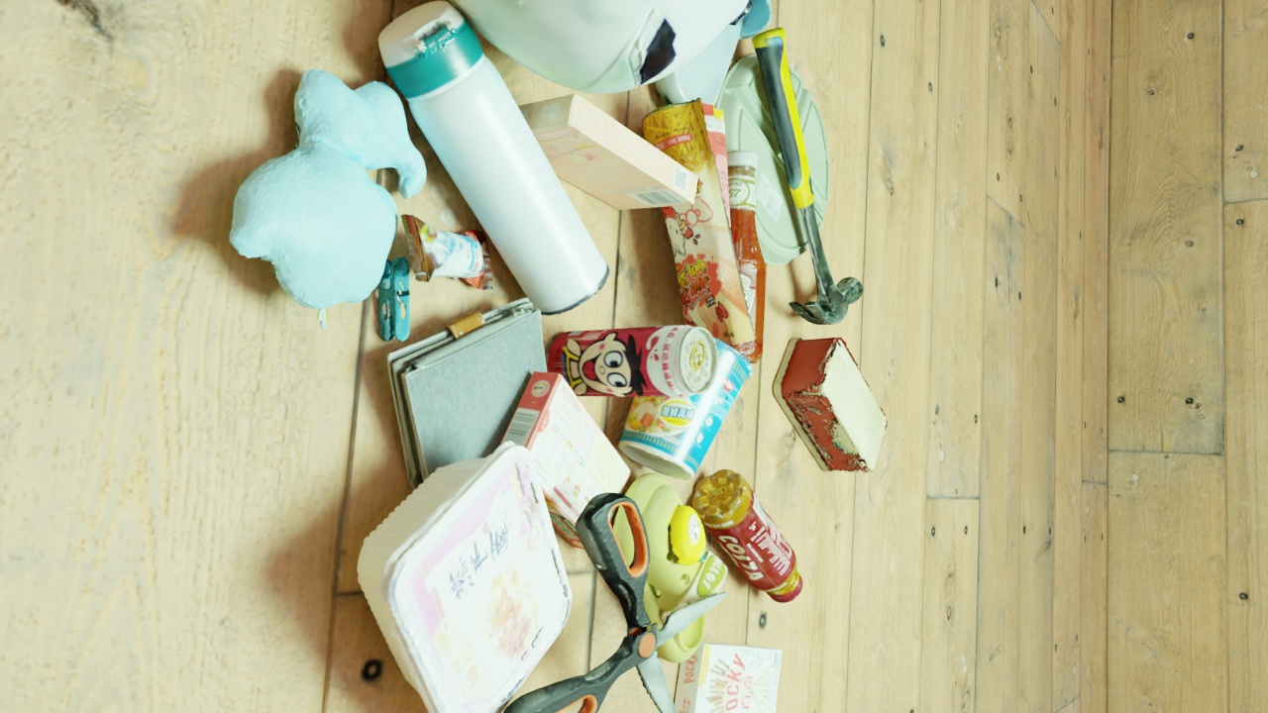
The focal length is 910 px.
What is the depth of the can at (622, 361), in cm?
69.7
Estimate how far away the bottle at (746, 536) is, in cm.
90.7
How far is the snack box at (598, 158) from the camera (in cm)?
71.2
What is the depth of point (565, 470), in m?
0.68
